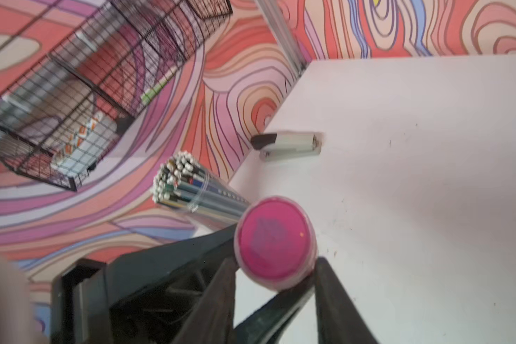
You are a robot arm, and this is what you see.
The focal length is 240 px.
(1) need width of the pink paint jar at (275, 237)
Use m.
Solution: about 0.033 m
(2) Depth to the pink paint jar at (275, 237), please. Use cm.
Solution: about 9.6 cm
